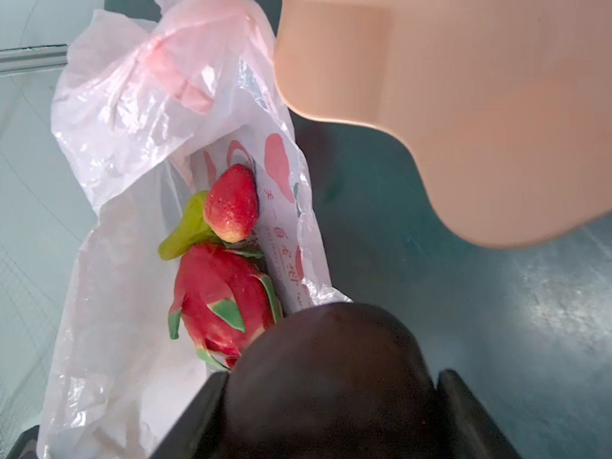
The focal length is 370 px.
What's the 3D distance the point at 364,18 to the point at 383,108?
0.041 meters.
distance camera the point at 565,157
0.092 meters.
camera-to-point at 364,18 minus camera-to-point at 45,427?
-0.150 meters.
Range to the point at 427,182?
0.116 meters.
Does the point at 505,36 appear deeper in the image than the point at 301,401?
Yes.
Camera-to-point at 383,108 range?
0.135 meters.
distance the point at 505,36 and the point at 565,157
0.054 meters.
